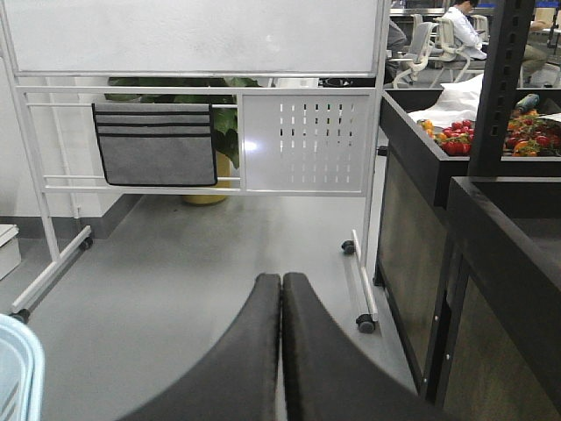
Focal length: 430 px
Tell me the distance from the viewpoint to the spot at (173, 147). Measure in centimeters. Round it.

148 centimeters.

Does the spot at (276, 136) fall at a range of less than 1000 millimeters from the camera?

No.

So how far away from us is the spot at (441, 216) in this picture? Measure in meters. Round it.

0.95 meters.

